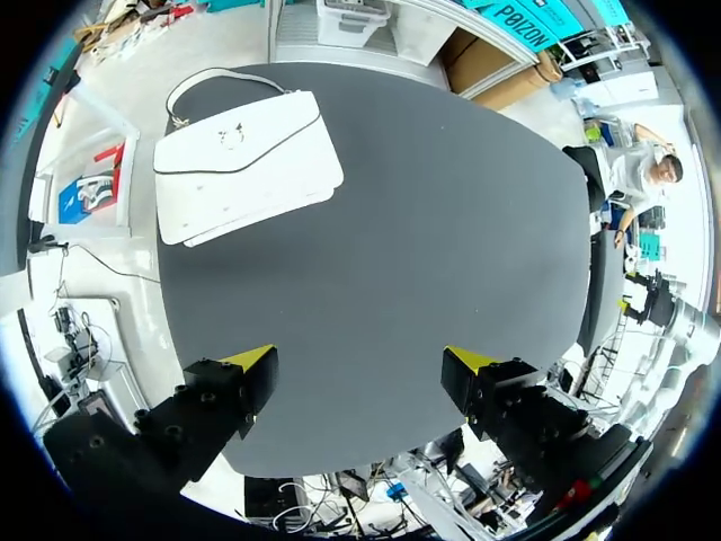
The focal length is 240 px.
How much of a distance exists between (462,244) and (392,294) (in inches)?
5.63

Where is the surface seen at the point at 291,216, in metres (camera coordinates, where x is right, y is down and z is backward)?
(-0.082, -0.061, -0.273)

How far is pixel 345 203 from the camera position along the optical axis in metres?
0.291

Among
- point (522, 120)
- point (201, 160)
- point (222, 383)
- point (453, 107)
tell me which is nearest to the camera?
point (222, 383)

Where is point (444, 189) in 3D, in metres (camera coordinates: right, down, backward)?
(0.129, -0.119, -0.335)

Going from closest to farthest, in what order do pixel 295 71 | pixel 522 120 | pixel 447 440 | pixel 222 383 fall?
pixel 222 383 < pixel 295 71 < pixel 447 440 < pixel 522 120

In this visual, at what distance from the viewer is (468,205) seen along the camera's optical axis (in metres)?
0.352

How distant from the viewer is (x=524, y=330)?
1.475 feet

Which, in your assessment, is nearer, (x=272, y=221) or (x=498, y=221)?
(x=272, y=221)

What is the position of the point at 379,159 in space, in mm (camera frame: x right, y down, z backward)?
(26, -147, -298)

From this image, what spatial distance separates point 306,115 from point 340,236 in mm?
151

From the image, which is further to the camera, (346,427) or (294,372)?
(346,427)

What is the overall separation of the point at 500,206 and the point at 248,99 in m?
0.449

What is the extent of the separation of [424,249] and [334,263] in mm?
131

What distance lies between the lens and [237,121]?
0.187 meters

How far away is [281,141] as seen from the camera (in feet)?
0.669

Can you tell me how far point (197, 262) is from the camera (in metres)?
0.241

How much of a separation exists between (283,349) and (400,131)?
0.344 meters

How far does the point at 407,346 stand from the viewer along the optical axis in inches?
13.53

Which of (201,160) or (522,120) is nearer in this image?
(201,160)

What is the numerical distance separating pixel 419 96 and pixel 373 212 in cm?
22.2

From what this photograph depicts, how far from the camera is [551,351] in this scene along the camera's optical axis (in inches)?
20.94

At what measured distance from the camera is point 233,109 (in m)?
0.186
